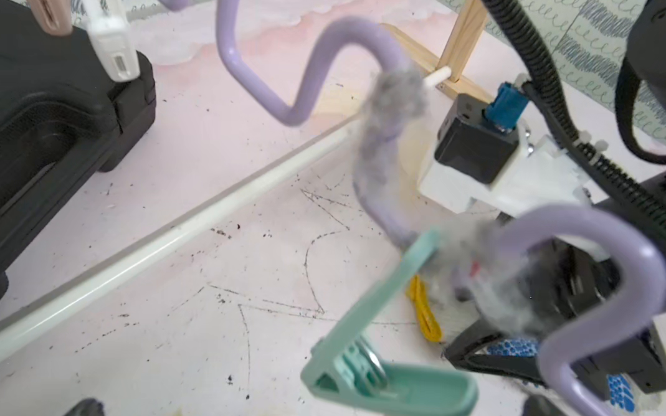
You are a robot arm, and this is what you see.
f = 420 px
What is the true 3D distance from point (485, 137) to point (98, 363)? 23.3 cm.
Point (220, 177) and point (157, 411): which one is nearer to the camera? Point (157, 411).
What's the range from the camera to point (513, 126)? 19.7 cm.
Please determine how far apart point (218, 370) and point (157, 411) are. 3.7 cm.
